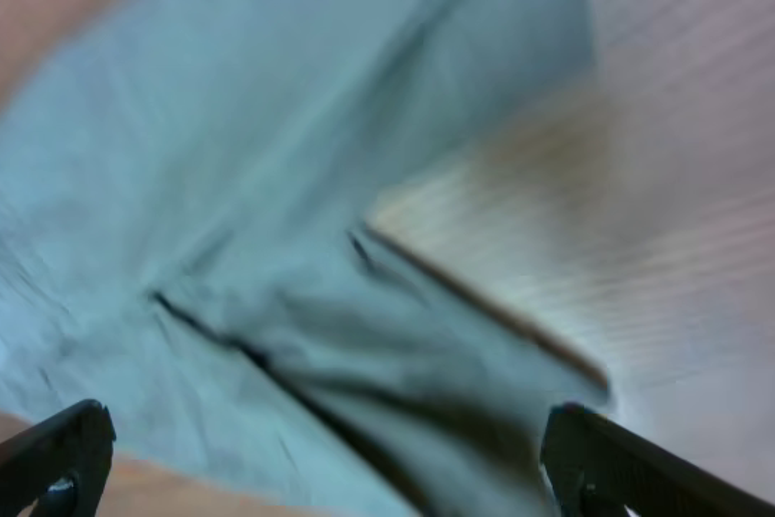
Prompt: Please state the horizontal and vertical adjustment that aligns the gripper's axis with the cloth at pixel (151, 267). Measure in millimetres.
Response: Move 133 millimetres to the left and 81 millimetres down.

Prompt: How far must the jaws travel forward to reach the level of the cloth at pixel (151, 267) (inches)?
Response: Estimated 9.5 inches.

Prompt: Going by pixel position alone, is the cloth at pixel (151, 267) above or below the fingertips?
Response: The cloth at pixel (151, 267) appears above the fingertips in the camera image.

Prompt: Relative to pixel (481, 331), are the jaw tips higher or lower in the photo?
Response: In the photo, the jaw tips appear lower than pixel (481, 331).

